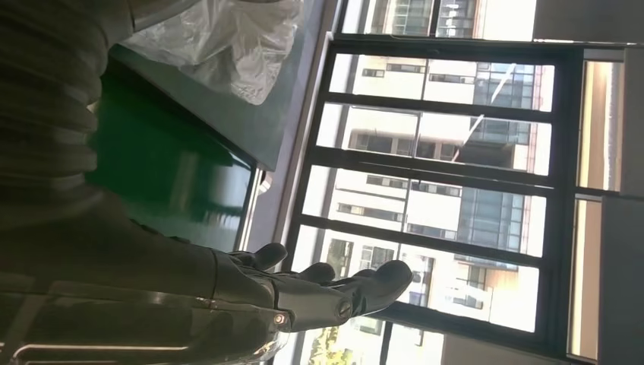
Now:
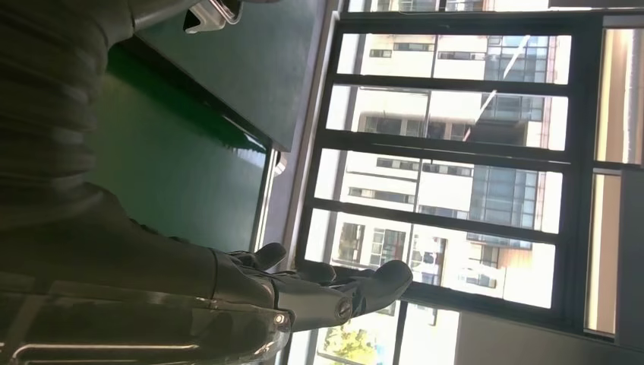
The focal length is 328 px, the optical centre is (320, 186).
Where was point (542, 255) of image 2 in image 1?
[527, 278]
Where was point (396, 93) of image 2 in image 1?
[387, 113]
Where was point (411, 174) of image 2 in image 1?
[400, 192]
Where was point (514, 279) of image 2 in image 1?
[500, 300]
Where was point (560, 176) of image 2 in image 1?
[544, 200]
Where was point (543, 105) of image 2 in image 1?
[529, 129]
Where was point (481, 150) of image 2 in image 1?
[468, 173]
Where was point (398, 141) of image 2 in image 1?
[387, 160]
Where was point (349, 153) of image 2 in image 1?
[339, 171]
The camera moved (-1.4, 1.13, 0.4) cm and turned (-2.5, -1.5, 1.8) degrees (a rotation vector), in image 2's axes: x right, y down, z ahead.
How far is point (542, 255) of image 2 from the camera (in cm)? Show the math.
Same point in image 1: (527, 278)
Lens distortion: small
Without the rotation = (527, 278) rotated by (2.5, 1.5, -1.8) degrees = (539, 257)
Shift in x = 539 − 542 = -3 px, too small to triangulate
Estimated depth ≈ 172.1 cm
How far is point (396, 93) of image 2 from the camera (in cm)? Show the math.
Same point in image 1: (387, 113)
Lens distortion: small
Without the rotation = (387, 113) rotated by (2.5, 1.5, -1.8) degrees = (394, 95)
Shift in x = 394 − 396 = -2 px, too small to triangulate
Estimated depth ≈ 218.1 cm
